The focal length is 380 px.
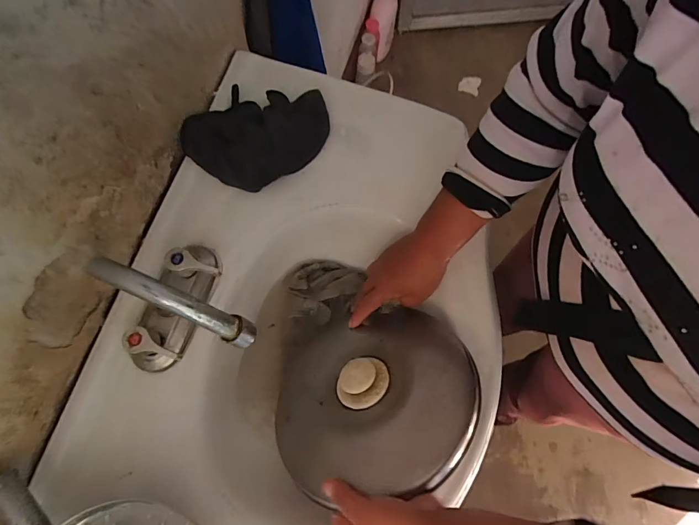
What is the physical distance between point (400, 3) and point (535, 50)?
117.7cm

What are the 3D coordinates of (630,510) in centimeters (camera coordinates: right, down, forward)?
(77.9, 68.7, 106.1)

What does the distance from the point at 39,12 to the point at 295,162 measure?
0.29 metres

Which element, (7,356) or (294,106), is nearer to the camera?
(7,356)

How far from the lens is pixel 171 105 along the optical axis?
480 millimetres

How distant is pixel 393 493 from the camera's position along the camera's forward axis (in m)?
0.38

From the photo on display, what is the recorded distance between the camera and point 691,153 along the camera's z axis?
0.19 metres

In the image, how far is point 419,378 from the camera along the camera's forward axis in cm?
44.0

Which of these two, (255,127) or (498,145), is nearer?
(498,145)

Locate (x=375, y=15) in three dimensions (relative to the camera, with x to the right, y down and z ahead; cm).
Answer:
(8.9, -83.4, 129.1)

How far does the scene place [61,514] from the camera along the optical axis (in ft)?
1.33

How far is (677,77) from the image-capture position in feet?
0.64

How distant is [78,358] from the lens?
448mm

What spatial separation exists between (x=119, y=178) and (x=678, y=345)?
19.89 inches

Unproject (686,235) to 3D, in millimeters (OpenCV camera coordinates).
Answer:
(173, -14, 197)

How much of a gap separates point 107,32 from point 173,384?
0.37 meters

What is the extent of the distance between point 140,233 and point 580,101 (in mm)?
489

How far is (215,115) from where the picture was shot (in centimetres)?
52.1

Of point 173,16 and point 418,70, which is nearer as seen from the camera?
point 173,16

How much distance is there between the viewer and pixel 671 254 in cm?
20.5

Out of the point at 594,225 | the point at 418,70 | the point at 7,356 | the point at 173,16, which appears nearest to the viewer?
the point at 594,225

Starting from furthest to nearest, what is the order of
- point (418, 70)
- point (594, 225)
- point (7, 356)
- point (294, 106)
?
point (418, 70) → point (294, 106) → point (7, 356) → point (594, 225)

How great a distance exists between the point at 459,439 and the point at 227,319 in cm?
26.7
